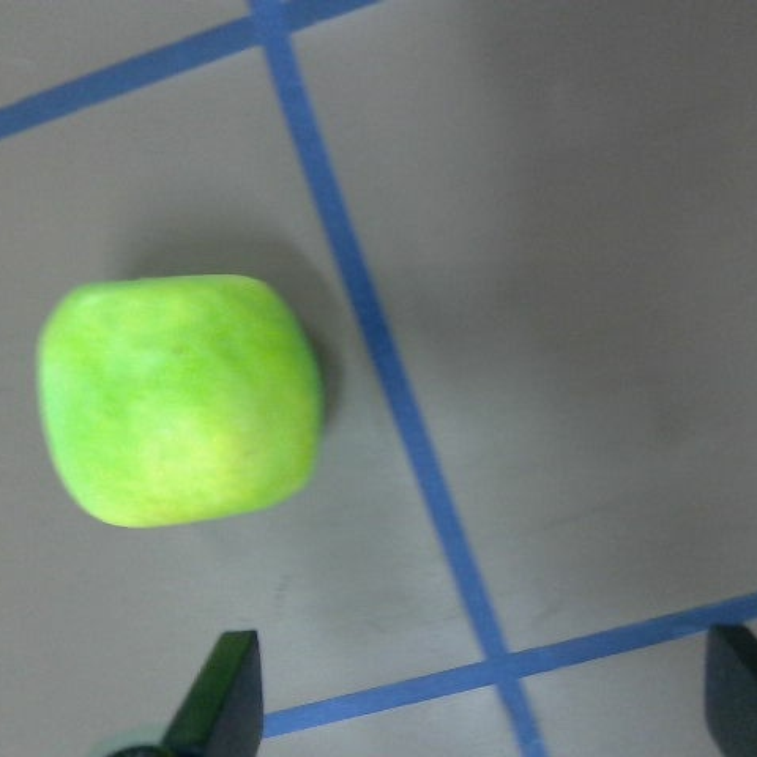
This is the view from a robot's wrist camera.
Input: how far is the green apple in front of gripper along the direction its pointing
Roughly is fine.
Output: about 0.04 m
